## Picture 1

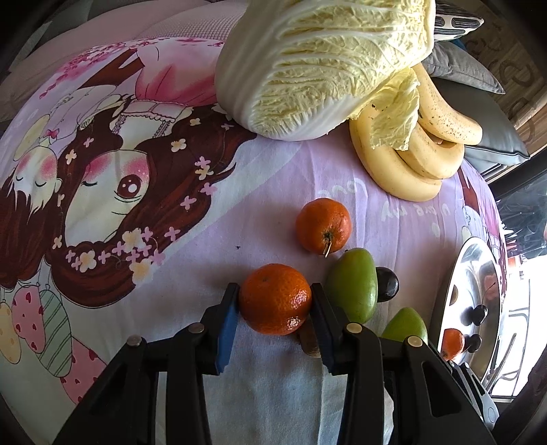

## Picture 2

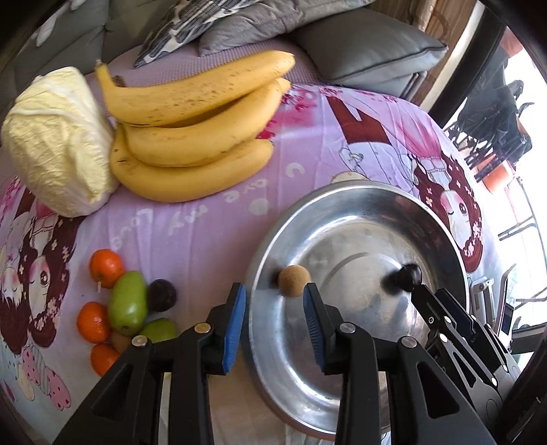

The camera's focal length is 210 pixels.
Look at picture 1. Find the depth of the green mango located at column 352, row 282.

Estimated at 4.6 inches.

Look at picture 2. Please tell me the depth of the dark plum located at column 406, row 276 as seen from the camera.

6.5 inches from the camera.

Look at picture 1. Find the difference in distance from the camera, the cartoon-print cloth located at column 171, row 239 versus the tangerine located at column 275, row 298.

The cartoon-print cloth located at column 171, row 239 is 1.1 inches farther back.

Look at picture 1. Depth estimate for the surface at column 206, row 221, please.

Roughly 5.3 inches from the viewpoint.

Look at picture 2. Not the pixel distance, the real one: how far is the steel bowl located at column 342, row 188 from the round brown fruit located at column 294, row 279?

It's about 3.5 inches.

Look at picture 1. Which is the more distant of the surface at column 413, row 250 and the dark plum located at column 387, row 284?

The surface at column 413, row 250, it's more distant.

